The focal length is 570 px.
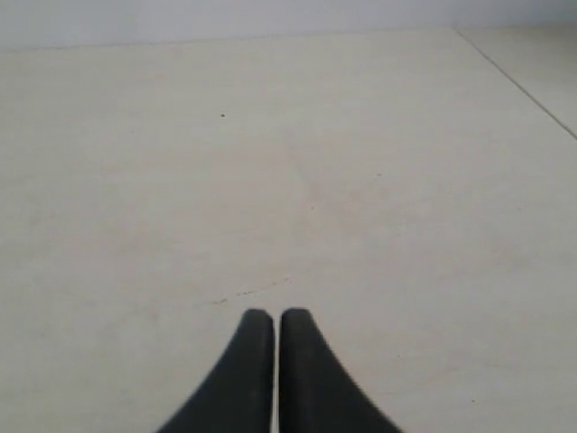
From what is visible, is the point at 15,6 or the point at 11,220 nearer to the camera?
the point at 11,220

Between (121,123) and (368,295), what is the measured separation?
280mm

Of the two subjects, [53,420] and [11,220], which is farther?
[11,220]

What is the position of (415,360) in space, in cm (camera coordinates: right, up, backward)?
(6.8, -7.6, -31.2)

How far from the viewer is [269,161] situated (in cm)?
46.0

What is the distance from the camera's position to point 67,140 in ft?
1.557

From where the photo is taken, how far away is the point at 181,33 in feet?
2.082

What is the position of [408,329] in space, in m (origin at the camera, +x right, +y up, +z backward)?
(0.068, -0.064, -0.328)

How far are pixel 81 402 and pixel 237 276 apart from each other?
0.113 metres

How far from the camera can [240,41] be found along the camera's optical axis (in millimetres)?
654

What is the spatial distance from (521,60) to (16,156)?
0.523m

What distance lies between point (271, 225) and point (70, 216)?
13.9 centimetres

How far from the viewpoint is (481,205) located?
42.2 centimetres

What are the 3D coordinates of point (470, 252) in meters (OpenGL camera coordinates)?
(0.120, -0.024, -0.381)

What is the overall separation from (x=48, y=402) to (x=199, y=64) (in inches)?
15.92

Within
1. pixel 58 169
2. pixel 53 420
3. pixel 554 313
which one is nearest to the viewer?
pixel 53 420

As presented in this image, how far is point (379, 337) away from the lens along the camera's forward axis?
1.059ft

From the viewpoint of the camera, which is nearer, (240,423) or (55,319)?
(240,423)

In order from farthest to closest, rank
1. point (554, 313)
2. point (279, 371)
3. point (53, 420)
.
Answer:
point (554, 313) > point (53, 420) > point (279, 371)

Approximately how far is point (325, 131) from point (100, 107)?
0.206 meters

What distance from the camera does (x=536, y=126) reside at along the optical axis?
518 millimetres

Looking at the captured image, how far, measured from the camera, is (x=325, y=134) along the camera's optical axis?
1.626 feet

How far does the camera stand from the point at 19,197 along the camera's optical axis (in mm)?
412
